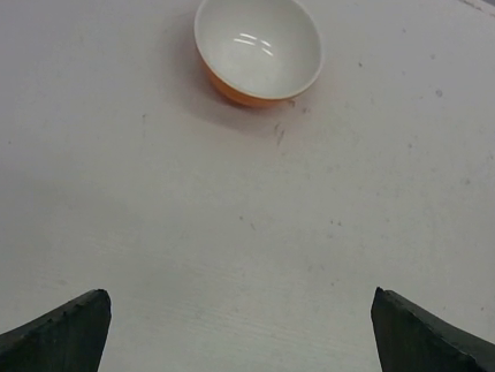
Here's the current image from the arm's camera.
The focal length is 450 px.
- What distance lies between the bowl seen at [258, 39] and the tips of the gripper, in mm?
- 373 millimeters
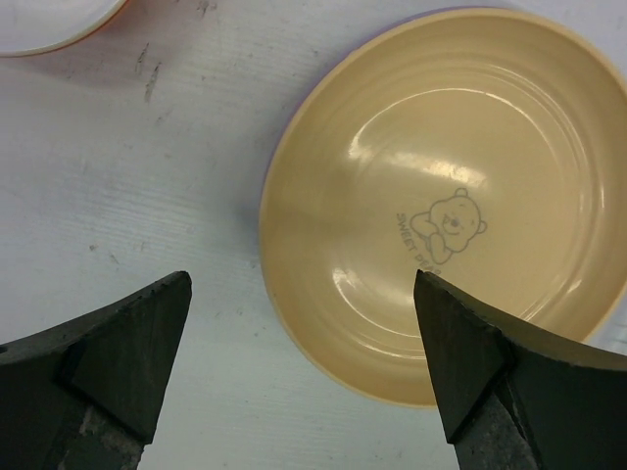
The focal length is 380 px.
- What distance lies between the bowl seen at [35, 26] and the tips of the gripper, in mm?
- 140 millimeters
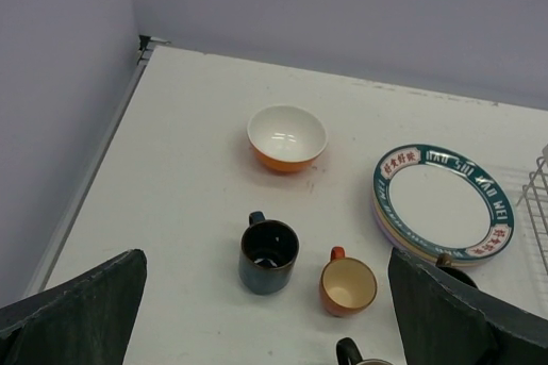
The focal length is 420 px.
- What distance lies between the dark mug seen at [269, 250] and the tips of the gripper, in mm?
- 356 millimeters
